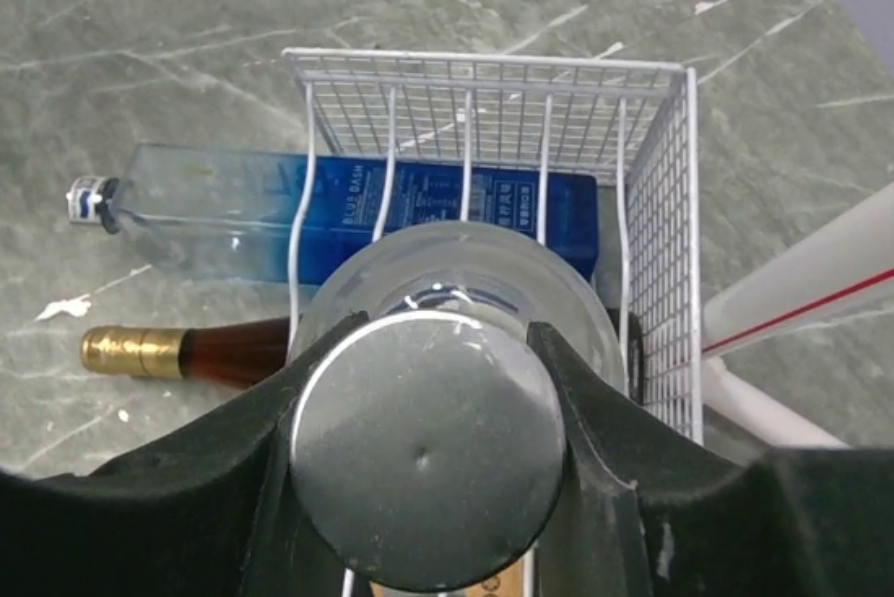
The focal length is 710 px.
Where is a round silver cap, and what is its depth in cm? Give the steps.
Position in the image: (425, 436)
Opposite edges: (428, 311), (428, 591)
Size in pixels = 591 - 311 = 280 px
Physical size ≈ 3.5 cm
Distance from the camera = focal length * physical size / size in pixels = 710 * 3.5 / 280 = 8.9 cm
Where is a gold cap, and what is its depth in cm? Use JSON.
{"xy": [119, 350], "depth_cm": 40.9}
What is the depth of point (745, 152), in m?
0.486
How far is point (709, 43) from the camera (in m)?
0.510
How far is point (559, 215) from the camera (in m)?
0.398
